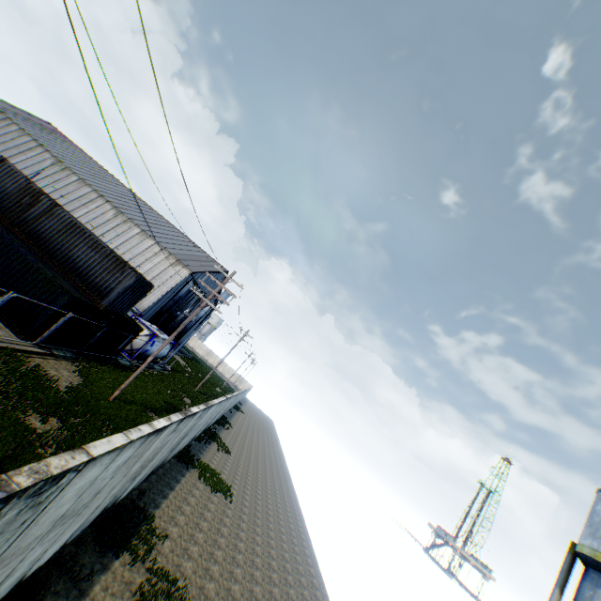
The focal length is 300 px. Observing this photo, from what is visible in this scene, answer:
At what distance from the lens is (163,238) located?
4831 cm

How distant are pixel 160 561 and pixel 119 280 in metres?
14.7

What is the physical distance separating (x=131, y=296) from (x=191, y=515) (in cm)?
1307

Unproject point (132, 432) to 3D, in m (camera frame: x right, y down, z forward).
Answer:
(-3.01, 2.37, 5.40)

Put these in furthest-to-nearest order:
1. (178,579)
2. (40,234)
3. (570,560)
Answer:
(40,234), (570,560), (178,579)

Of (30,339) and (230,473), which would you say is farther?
(230,473)

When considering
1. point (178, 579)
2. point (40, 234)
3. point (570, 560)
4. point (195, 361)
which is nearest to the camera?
point (178, 579)

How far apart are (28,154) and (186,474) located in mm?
56245

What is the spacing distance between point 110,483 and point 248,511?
560 inches

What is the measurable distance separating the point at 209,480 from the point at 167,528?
576 centimetres

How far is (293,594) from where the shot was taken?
13242mm

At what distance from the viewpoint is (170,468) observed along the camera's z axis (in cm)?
1493

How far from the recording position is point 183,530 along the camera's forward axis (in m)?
11.4

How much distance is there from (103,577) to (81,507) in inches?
147

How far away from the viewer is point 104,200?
151ft

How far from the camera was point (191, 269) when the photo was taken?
4528cm

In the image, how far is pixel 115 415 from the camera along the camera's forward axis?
1484 cm

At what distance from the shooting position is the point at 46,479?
3109 millimetres

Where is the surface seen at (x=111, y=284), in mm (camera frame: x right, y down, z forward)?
(-11452, -995, 18188)

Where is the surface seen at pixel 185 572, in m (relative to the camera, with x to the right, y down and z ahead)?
(-3.67, 8.67, 9.58)

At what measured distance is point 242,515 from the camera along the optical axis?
16469 mm

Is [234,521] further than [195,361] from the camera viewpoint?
No

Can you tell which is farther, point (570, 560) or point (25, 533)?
point (570, 560)
